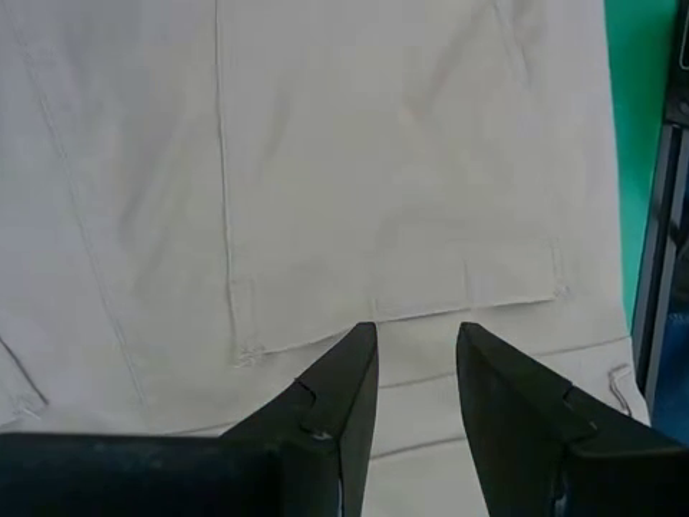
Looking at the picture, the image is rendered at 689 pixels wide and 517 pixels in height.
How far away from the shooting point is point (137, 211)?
0.641 feet

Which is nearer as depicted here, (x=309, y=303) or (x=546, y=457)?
(x=546, y=457)

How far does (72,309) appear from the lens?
0.19 metres

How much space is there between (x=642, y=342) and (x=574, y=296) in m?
0.05

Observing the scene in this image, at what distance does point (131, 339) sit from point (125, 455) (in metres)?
0.17

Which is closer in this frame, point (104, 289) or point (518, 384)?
point (518, 384)

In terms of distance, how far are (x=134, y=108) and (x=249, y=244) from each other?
0.239 feet

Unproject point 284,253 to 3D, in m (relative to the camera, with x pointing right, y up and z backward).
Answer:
(-0.026, 0.002, -0.202)

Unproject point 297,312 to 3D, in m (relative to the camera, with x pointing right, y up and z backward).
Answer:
(-0.020, -0.023, -0.202)

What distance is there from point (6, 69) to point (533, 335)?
9.80 inches

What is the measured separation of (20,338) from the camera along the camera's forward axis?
0.614 feet

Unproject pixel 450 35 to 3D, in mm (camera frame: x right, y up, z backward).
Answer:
(49, 103, -214)

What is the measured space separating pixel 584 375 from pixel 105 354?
0.21 metres

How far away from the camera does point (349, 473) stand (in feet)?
0.22

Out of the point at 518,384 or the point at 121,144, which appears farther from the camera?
the point at 121,144

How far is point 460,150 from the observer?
214 millimetres

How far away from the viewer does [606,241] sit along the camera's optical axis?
22.6 centimetres

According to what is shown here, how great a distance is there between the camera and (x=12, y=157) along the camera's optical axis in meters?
0.19

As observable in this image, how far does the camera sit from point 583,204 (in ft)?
0.73

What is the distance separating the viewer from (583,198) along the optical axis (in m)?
0.22

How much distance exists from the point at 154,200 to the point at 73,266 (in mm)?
41
